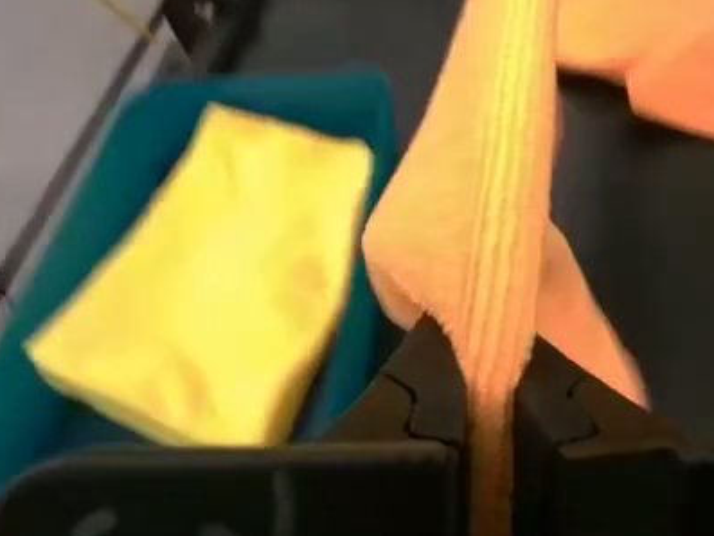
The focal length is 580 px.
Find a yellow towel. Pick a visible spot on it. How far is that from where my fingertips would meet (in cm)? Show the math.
Where the fingertips would meet: pixel (466, 330), depth: about 11.0 cm
Yellow towel: pixel (186, 340), depth: about 31.8 cm
Ahead = object depth - fingertip depth = 31.8 - 11.0 = 20.8 cm
Right of the fingertips: about -13.4 cm
Down from the fingertips: about 4.2 cm
Distance = sqrt(ahead^2 + right^2 + down^2) = sqrt(20.8^2 + (-13.4)^2 + 4.2^2) = 25.1 cm
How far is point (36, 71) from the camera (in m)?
2.17
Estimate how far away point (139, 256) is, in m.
0.35
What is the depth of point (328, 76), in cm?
35.9
